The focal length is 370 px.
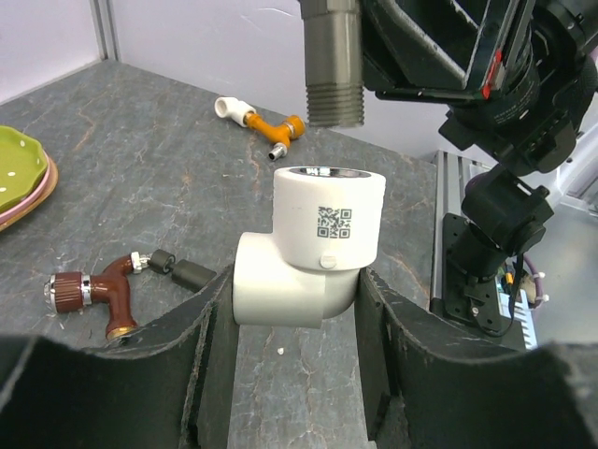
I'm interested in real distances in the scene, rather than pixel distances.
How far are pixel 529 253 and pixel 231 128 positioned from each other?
52.6cm

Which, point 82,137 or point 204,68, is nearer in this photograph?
point 82,137

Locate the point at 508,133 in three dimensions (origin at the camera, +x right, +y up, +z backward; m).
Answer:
(0.147, 0.067, -0.262)

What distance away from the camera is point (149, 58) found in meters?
0.770

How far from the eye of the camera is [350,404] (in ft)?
1.130

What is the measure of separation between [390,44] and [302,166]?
477 millimetres

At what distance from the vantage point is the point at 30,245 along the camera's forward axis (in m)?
0.400

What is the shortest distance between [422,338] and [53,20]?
834mm

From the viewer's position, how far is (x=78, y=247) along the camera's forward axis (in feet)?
1.346

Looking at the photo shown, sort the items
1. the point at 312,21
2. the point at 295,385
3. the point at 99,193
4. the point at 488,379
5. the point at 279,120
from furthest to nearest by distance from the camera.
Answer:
the point at 279,120 > the point at 99,193 > the point at 295,385 > the point at 312,21 > the point at 488,379

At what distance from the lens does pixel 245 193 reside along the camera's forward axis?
0.531 metres

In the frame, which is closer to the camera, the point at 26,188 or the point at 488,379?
the point at 488,379

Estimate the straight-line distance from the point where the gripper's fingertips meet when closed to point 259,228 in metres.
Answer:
0.342

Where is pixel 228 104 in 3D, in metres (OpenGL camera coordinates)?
(-0.131, 0.210, -0.633)

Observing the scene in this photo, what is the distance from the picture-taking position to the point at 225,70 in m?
0.740

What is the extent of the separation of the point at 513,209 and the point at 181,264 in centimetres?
36.1

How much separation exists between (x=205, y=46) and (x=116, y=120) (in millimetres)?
247

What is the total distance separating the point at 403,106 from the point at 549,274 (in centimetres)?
37.2

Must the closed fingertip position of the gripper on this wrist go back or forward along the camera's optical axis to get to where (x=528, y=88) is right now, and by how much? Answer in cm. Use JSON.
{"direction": "forward", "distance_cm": 7.6}

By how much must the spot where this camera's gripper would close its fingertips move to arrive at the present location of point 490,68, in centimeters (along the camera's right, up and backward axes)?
(7.8, 8.3, -0.1)

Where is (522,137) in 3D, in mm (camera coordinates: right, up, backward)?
(153, 62, -254)

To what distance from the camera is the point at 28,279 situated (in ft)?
1.219

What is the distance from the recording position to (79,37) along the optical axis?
2.327 ft

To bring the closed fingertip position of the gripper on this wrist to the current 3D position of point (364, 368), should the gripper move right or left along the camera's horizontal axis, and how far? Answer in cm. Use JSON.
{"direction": "right", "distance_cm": 2.2}

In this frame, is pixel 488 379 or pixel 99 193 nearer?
pixel 488 379

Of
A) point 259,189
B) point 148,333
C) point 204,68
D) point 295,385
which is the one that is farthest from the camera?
point 204,68

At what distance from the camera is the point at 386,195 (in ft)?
1.942
